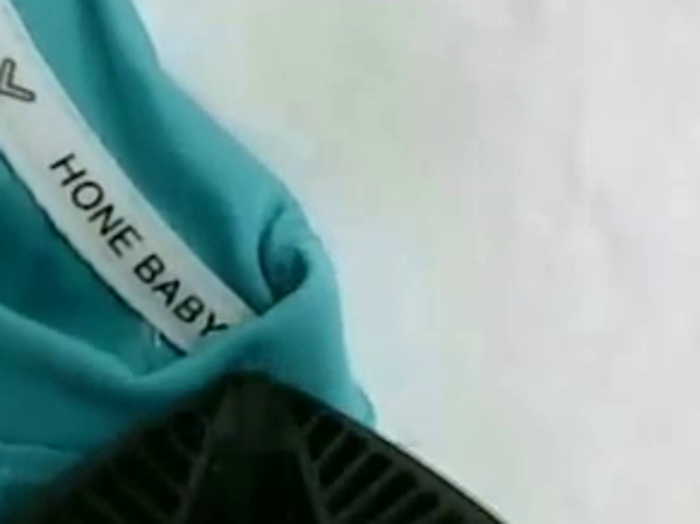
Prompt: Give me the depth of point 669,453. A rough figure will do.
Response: 13 cm

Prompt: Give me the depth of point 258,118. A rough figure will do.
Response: 13 cm

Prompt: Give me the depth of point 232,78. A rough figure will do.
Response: 13 cm

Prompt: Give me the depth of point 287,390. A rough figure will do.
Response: 12 cm

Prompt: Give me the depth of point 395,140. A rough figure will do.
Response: 13 cm

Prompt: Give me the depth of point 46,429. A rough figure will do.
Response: 13 cm

